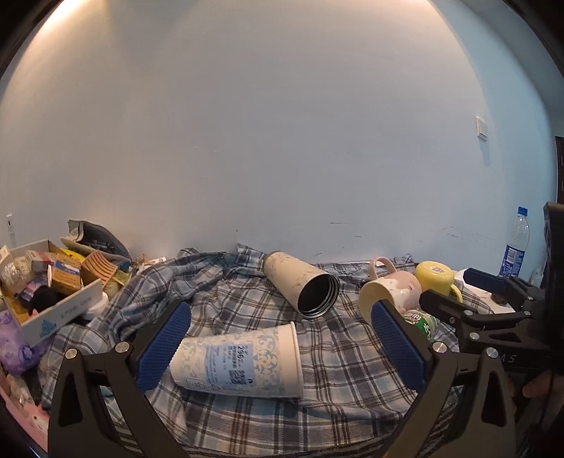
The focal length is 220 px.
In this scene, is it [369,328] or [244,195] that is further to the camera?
[244,195]

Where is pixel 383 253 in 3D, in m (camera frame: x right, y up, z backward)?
(0.311, -0.049, -0.612)

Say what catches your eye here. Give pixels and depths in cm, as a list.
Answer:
- white paper cup (239,363): 17.6 cm
- plaid cloth (334,352): 26.9 cm
- white wall (282,141): 48.6 cm

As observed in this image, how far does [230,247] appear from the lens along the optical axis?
547 millimetres

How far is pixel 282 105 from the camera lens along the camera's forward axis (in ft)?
1.504

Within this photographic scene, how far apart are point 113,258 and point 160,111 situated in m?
0.388

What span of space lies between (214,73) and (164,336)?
1.883ft

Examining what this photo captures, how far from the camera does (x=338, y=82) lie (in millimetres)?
449

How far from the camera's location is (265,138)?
0.480 meters

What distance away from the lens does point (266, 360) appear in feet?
0.578

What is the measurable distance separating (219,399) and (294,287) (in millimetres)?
206

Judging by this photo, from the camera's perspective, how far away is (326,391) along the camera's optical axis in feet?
0.678

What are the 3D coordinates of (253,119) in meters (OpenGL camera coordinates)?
(-0.068, 0.284, -0.461)

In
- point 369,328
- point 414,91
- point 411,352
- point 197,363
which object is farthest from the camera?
point 414,91

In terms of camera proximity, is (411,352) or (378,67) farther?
(378,67)

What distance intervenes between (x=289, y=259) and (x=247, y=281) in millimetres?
119

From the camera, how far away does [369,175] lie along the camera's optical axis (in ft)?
1.760

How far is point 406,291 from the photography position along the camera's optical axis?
0.296 meters
